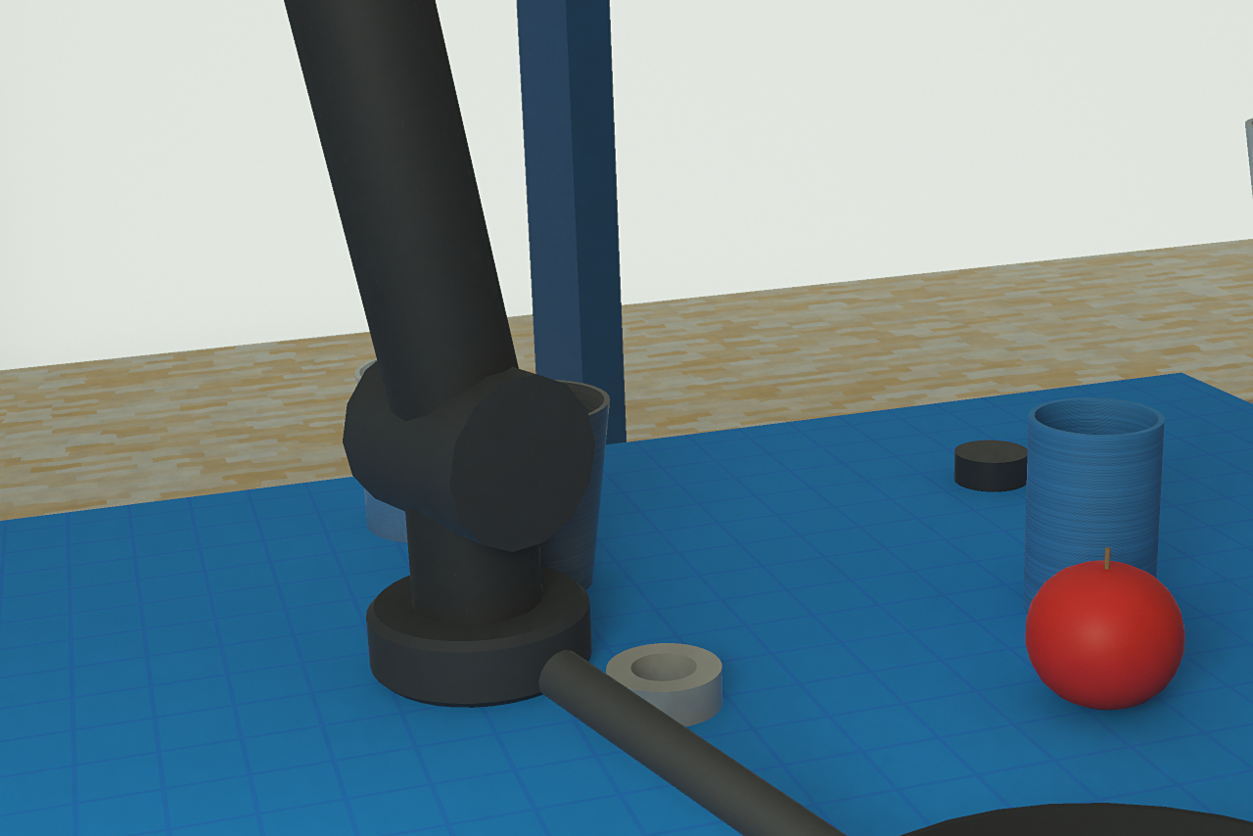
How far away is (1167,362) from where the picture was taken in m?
4.850

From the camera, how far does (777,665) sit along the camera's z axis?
3.066 feet

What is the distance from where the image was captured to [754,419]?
14.772 ft

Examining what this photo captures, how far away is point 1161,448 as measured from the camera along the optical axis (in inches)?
37.31

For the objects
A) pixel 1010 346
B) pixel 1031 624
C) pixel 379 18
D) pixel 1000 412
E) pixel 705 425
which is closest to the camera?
pixel 379 18

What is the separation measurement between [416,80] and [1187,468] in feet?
2.042

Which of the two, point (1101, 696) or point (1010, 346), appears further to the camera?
point (1010, 346)

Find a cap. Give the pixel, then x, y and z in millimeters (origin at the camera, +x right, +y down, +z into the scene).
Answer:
(991, 466), at (229, 30, 1165)

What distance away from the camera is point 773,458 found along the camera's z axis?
125.0cm

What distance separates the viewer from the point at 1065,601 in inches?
33.59

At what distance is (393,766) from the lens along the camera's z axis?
2.775 feet

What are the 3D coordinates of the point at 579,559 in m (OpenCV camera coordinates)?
(-0.026, 0.078, 1.024)

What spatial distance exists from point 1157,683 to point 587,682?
275 mm

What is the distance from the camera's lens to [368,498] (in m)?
1.135

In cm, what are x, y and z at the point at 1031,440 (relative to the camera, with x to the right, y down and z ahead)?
(21.0, 1.1, 96.0)

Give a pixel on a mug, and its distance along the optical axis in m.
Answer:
(1091, 487), 0.936 m

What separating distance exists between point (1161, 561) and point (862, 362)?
3929mm

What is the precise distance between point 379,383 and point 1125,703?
38.6 cm

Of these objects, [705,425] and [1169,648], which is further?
[705,425]
